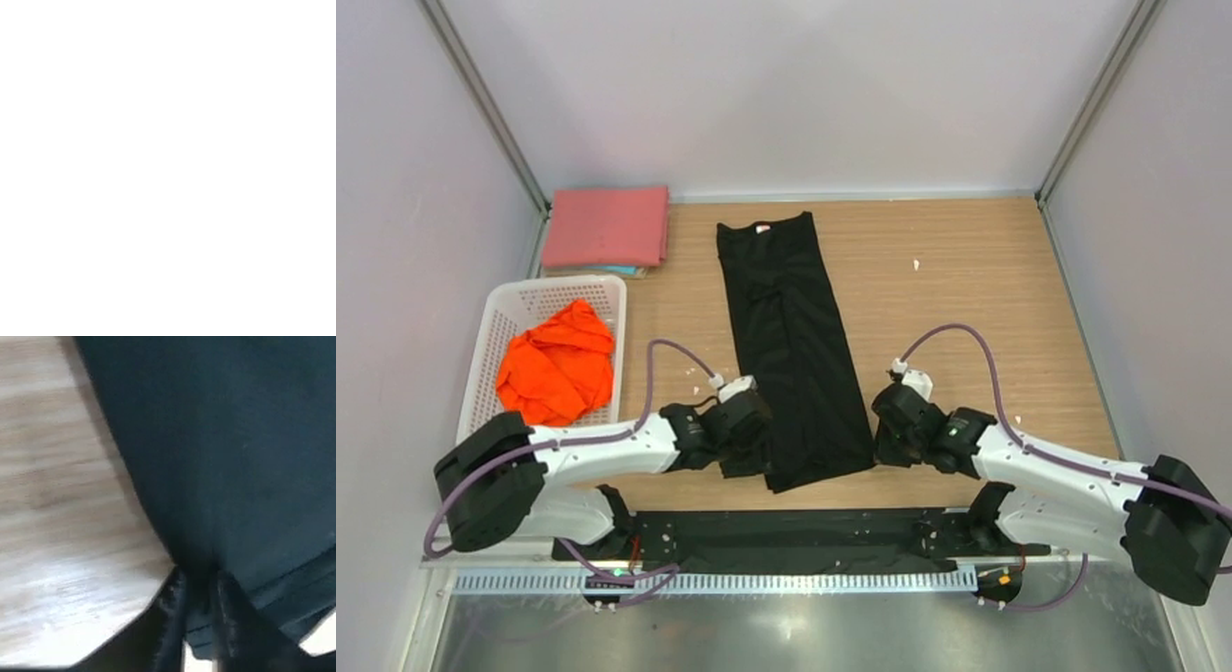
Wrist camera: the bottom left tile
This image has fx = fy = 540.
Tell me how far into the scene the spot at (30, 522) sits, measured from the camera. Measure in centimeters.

12.7 centimeters

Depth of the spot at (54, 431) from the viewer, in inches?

4.6 inches

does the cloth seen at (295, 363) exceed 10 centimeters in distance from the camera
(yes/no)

Yes

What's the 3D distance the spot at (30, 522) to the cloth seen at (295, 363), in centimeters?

7.2 centimeters

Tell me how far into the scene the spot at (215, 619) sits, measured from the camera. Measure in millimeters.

120 millimeters

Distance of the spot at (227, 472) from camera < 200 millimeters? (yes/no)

Yes

